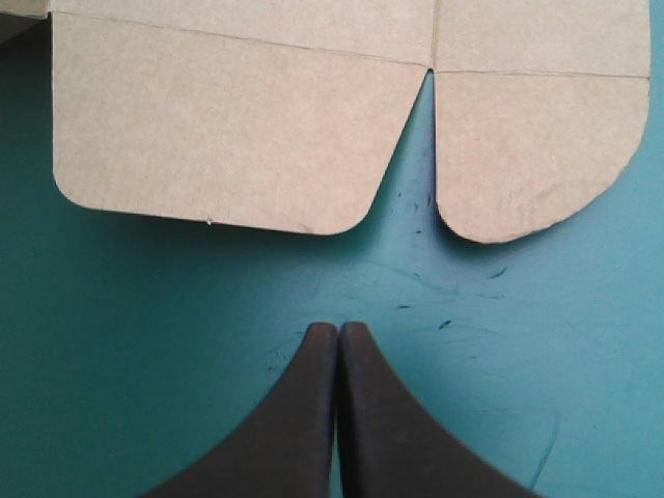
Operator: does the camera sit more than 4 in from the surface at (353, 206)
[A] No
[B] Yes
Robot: B
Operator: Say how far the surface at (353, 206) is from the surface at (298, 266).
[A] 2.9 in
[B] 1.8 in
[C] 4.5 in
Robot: B
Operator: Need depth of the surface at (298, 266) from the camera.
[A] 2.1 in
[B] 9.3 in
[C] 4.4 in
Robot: B
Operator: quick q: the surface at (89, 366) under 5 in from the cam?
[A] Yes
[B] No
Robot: B
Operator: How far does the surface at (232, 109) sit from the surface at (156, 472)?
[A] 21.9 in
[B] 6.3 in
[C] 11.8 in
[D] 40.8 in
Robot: B
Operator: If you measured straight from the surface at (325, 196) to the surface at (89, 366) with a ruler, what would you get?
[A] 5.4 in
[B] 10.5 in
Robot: A
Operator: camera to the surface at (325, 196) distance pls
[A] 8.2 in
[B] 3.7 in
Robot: A
